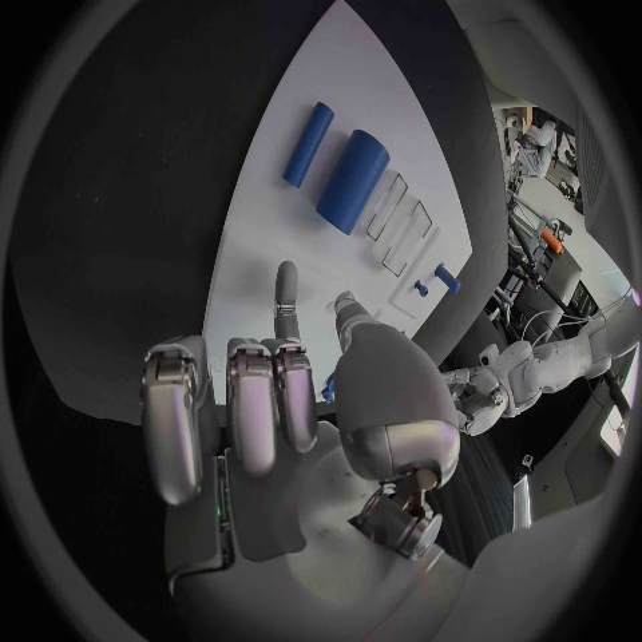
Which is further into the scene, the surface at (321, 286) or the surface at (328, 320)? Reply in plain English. The surface at (328, 320) is deeper.
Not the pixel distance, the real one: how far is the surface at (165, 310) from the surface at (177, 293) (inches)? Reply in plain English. Just about 0.9 inches.
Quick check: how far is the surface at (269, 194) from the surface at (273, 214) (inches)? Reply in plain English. About 0.5 inches, straight-line.
